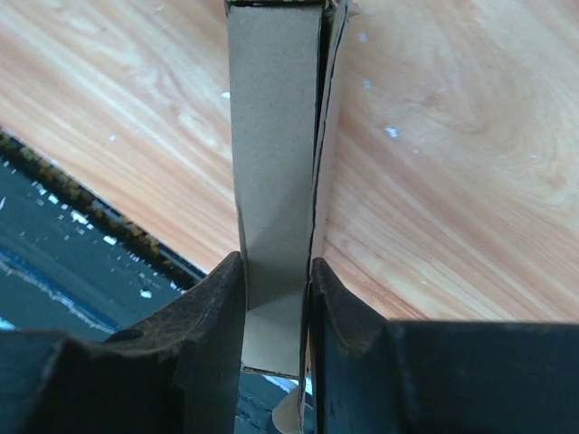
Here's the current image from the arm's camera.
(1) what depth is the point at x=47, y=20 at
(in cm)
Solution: 19.3 centimetres or so.
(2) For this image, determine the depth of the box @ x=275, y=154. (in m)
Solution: Estimated at 0.111 metres.
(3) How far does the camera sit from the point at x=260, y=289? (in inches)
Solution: Approximately 5.3 inches.
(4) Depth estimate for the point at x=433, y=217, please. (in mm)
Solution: Depth: 208 millimetres.
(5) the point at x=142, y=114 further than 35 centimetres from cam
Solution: No
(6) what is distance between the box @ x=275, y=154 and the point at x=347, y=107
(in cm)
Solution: approx 9.3 centimetres
